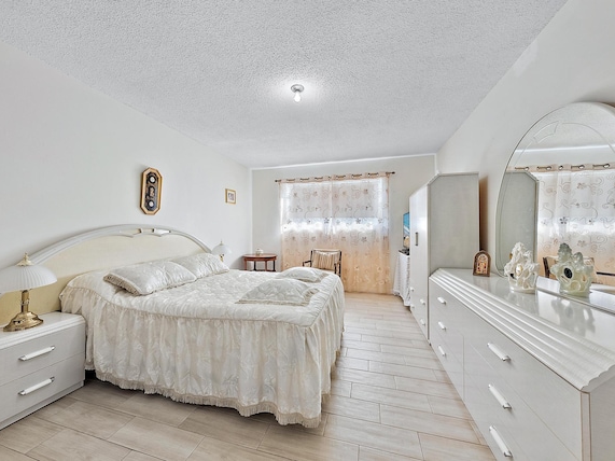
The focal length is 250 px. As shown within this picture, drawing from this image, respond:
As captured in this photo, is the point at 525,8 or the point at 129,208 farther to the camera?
the point at 129,208

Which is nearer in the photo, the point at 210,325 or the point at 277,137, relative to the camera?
the point at 210,325

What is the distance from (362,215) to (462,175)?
2460mm

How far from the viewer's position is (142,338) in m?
1.89

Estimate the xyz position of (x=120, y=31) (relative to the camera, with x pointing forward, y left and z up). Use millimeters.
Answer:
(1670, 1276, 1347)

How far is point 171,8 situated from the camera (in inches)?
58.8

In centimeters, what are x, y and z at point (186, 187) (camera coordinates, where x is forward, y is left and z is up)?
(357, 174, 61)

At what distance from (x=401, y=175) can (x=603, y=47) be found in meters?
3.54

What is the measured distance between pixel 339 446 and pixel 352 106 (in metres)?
2.93

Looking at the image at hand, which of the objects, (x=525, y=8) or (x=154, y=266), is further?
(x=154, y=266)

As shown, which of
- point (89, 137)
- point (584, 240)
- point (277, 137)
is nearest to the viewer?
point (584, 240)

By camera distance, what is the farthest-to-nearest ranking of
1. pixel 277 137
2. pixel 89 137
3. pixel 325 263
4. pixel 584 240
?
pixel 325 263
pixel 277 137
pixel 89 137
pixel 584 240

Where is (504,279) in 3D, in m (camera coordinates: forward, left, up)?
(2.06, -1.54, -0.39)

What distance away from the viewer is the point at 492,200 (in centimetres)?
242

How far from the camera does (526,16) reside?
1640 millimetres

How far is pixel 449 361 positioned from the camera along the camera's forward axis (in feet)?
6.66

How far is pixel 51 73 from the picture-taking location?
2.04 meters

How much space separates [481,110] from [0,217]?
4.30 m

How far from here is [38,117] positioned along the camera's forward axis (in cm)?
196

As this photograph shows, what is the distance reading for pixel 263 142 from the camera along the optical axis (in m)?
3.89

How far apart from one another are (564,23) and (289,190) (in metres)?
4.26

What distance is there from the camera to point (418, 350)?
8.60 ft

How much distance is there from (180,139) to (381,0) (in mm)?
2940
